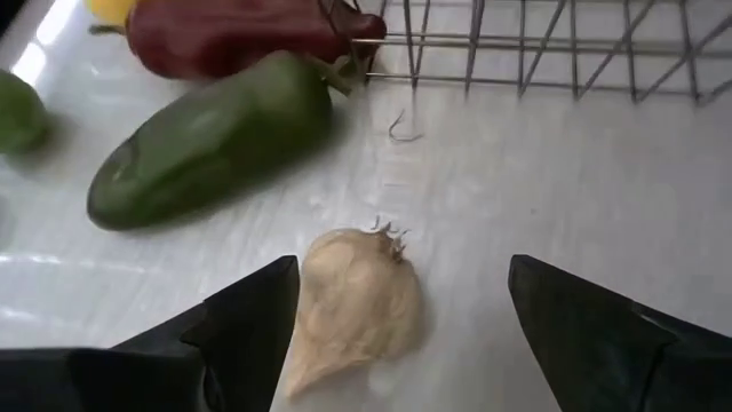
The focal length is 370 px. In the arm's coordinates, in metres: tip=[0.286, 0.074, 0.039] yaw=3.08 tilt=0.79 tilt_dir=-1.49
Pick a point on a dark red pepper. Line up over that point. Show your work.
Dark red pepper: pixel (235, 33)
Spot straight below the gripper: (405, 281)
Gap right in the image ~ -0.076 m
Gap up in the image ~ 0.120 m
Image right, in the arm's axes = (cos(yaw), sin(yaw)) = (cos(3.08), sin(3.08)) = (-0.998, 0.062)
Image up, in the arm's axes = (-sin(yaw), cos(yaw)) = (-0.062, -0.998)
Move = gap right * image right + gap up * image up = -0.076 * (-0.998, 0.062) + 0.120 * (-0.062, -0.998) = (0.068, -0.124) m
New position = tip + move = (0.286, 0.074) + (0.068, -0.124) = (0.354, -0.050) m
Length of the move = sqrt(0.068**2 + (-0.124)**2) = 0.141 m
Lined up to begin with (within 0.02 m)? 0.141 >= 0.02, so no
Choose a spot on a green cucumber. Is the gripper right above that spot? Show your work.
Green cucumber: pixel (212, 144)
Spot straight below the gripper: (405, 281)
Gap right in the image ~ -0.077 m
Gap up in the image ~ 0.058 m
Image right, in the arm's axes = (cos(yaw), sin(yaw)) = (cos(3.08), sin(3.08)) = (-0.998, 0.062)
Image up, in the arm's axes = (-sin(yaw), cos(yaw)) = (-0.062, -0.998)
Move = gap right * image right + gap up * image up = -0.077 * (-0.998, 0.062) + 0.058 * (-0.062, -0.998) = (0.073, -0.063) m
New position = tip + move = (0.286, 0.074) + (0.073, -0.063) = (0.359, 0.011) m
Length of the move = sqrt(0.073**2 + (-0.063)**2) = 0.096 m
Lined up (within 0.02 m)? 0.096 >= 0.02, so no
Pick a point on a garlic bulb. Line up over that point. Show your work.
Garlic bulb: pixel (357, 308)
Spot straight below the gripper: (405, 281)
Gap right in the image ~ -0.014 m
Gap up in the image ~ -0.010 m
Image right, in the arm's axes = (cos(yaw), sin(yaw)) = (cos(3.08), sin(3.08)) = (-0.998, 0.062)
Image up, in the arm's axes = (-sin(yaw), cos(yaw)) = (-0.062, -0.998)
Move = gap right * image right + gap up * image up = -0.014 * (-0.998, 0.062) + (-0.010) * (-0.062, -0.998) = (0.015, 0.009) m
New position = tip + move = (0.286, 0.074) + (0.015, 0.009) = (0.301, 0.083) m
Length of the move = sqrt(0.015**2 + 0.009**2) = 0.017 m
Lined up to begin with (within 0.02 m)? 0.017 < 0.02, so yes
